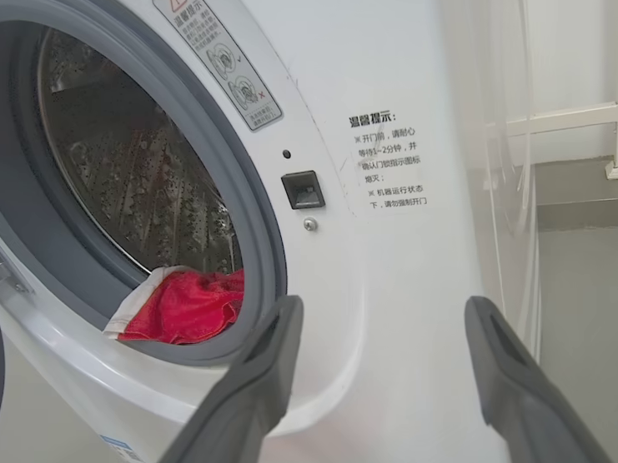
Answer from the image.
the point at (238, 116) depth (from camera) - 23.9 cm
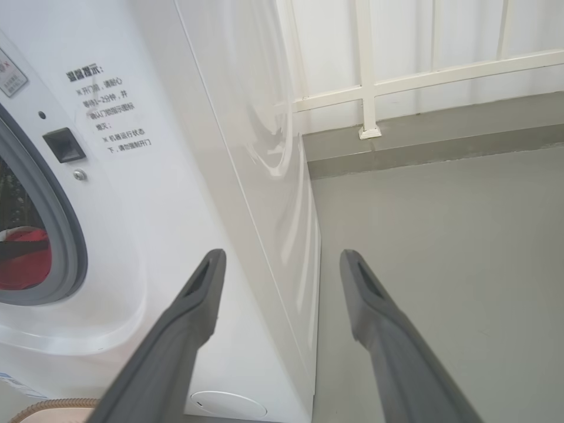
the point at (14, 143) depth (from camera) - 19.2 cm
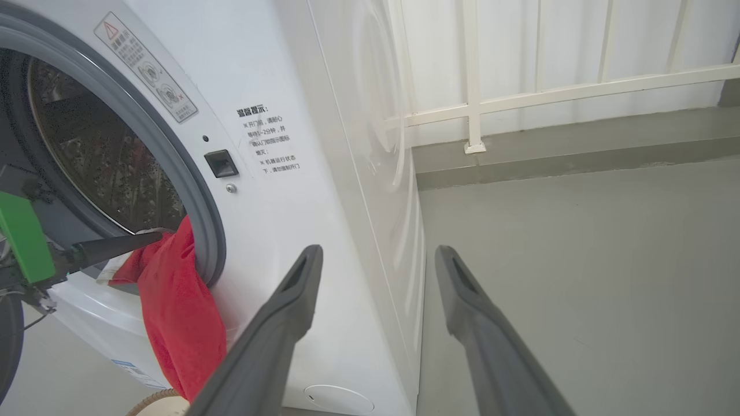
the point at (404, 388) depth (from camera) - 35.2 cm
